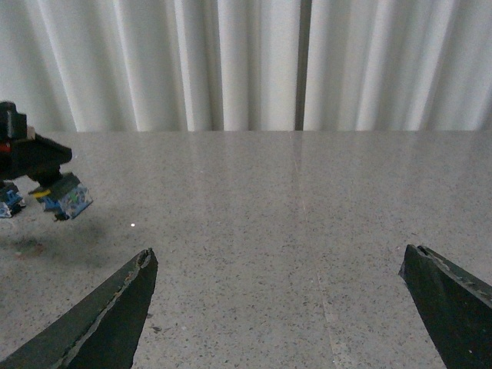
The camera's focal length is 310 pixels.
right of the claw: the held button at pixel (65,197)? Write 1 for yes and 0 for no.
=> 0
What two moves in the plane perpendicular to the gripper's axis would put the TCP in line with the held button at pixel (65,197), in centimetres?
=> 18.7 to the left, 8.8 down
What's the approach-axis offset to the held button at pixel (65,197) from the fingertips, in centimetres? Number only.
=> 17.9
